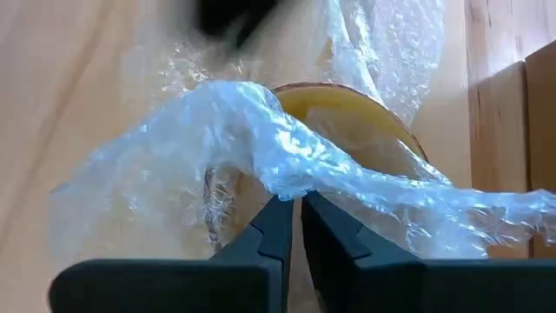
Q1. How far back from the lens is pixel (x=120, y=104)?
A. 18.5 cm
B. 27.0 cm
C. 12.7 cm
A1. A

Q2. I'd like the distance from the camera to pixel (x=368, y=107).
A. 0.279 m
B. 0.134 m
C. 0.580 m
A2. B

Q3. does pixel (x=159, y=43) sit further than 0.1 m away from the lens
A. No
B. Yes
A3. B

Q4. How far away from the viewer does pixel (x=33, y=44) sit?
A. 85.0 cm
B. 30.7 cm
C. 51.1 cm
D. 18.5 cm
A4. D

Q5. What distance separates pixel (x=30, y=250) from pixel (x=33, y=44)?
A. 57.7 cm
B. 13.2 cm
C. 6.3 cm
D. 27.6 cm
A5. B

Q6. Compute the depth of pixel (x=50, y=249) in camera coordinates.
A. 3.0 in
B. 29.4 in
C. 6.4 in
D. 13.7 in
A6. C

